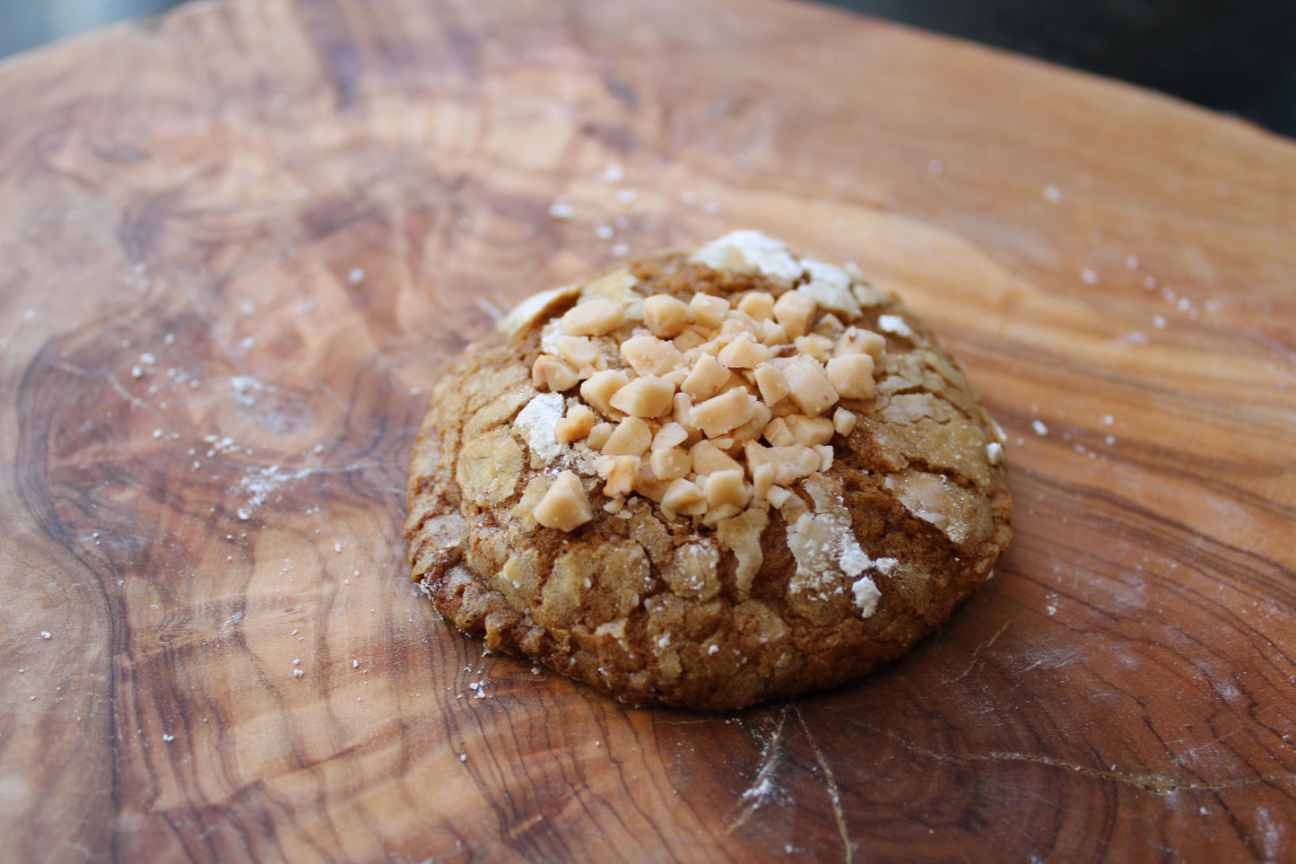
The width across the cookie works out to 7.8 centimeters.
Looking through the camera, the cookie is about 15.4 centimeters away.
